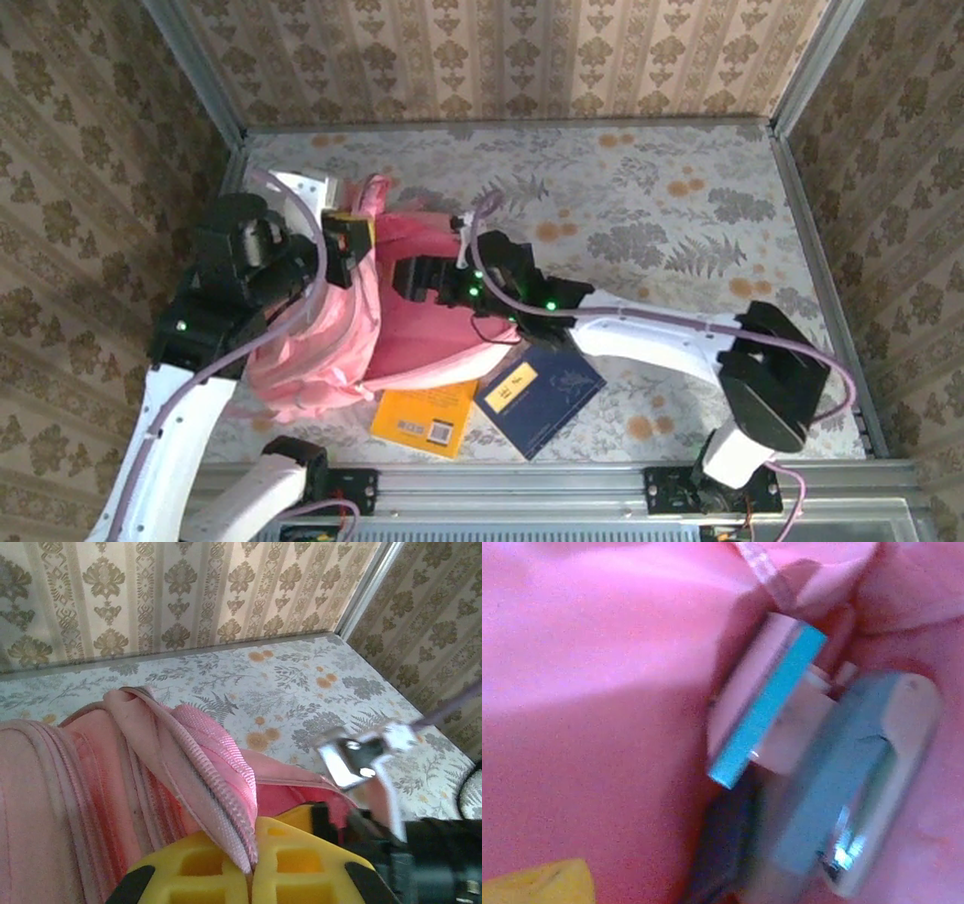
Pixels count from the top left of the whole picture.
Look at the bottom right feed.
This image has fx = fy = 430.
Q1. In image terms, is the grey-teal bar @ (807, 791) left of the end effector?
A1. no

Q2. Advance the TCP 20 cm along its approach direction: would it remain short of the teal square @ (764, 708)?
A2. no

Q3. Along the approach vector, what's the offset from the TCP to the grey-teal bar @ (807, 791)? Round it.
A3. 11 cm

